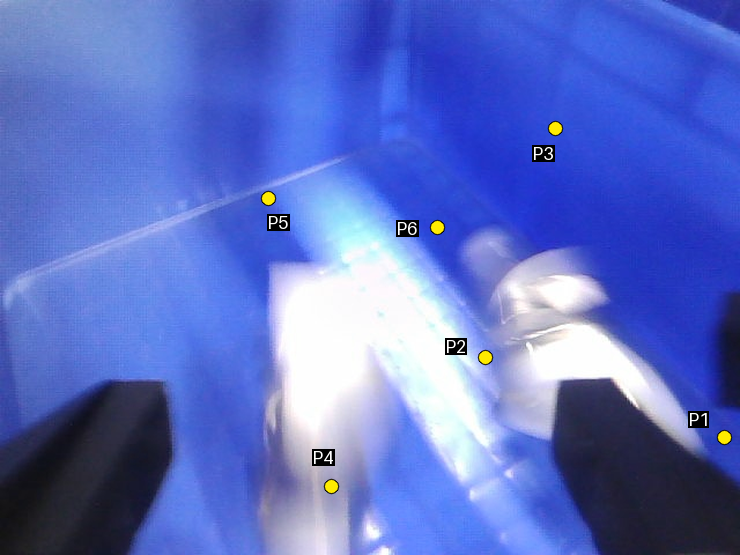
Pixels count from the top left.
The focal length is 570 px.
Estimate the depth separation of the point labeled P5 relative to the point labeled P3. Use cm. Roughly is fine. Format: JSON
{"result_cm": 9}
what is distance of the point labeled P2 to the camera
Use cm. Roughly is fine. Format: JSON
{"result_cm": 31}
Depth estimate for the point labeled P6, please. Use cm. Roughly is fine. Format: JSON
{"result_cm": 37}
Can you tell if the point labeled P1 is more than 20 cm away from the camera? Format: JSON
{"result": true}
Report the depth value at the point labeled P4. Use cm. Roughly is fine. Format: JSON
{"result_cm": 25}
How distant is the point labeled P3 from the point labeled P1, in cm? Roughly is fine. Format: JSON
{"result_cm": 17}
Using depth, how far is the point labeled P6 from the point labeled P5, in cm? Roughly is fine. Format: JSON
{"result_cm": 12}
